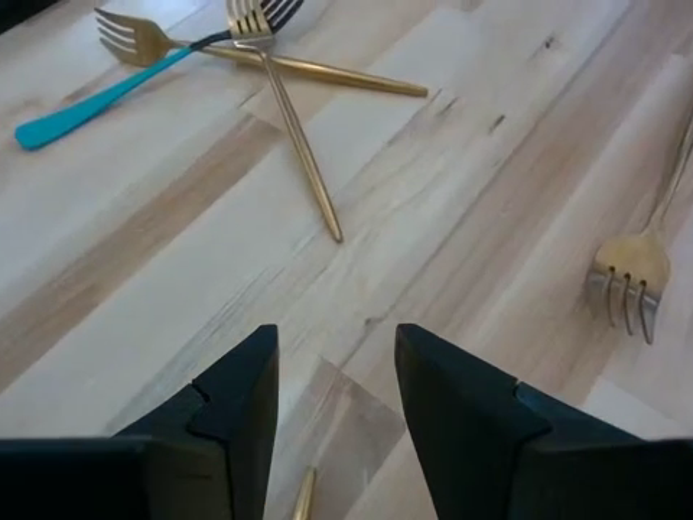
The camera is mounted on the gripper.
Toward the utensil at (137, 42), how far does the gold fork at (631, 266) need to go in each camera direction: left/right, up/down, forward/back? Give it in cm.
left by 23.7, up by 13.7 and forward by 9.2
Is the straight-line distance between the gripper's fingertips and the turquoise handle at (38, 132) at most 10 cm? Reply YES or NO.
NO.
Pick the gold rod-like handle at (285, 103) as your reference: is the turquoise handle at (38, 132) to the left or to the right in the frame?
left
